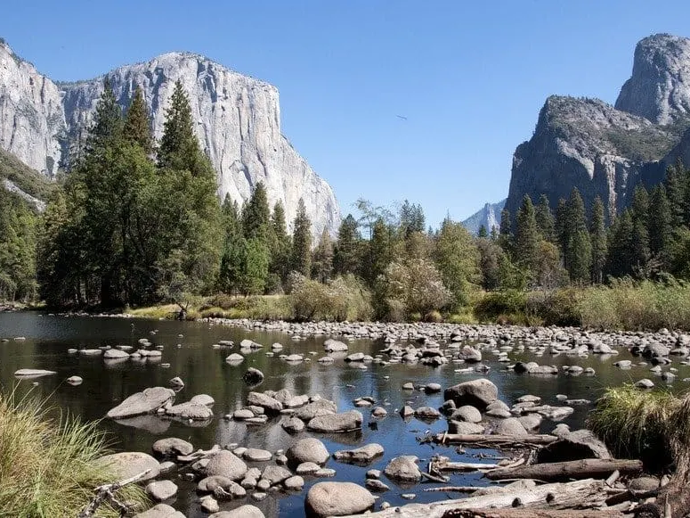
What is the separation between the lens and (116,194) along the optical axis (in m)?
47.4

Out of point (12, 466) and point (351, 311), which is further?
point (351, 311)

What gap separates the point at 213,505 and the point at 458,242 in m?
42.9

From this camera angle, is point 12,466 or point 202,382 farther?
point 202,382

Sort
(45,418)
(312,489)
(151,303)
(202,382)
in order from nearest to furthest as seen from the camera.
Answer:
(312,489) < (45,418) < (202,382) < (151,303)

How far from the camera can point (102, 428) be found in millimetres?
10581

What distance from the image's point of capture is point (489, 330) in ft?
103

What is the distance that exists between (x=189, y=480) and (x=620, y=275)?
79969mm

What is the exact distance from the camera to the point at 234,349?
23752 millimetres

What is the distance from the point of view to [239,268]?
56401 millimetres

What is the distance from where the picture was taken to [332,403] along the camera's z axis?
12.7m

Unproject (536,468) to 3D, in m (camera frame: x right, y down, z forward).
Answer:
(2.68, 2.94, 7.79)

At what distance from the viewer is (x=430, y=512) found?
6.22 m

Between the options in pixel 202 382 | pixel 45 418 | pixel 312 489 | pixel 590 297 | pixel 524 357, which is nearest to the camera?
pixel 312 489

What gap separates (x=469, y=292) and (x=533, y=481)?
112 feet

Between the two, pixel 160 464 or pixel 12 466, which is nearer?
pixel 12 466

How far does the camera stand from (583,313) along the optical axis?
1278 inches

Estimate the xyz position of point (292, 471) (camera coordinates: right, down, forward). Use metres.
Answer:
(-0.83, 3.35, 8.63)

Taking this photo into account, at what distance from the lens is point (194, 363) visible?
19.5 meters

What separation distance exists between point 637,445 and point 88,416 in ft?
33.7

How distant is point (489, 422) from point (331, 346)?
40.4 ft

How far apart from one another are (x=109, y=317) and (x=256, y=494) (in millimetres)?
38339

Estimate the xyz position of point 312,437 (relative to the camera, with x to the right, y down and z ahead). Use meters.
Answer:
(-0.65, 3.48, 10.67)
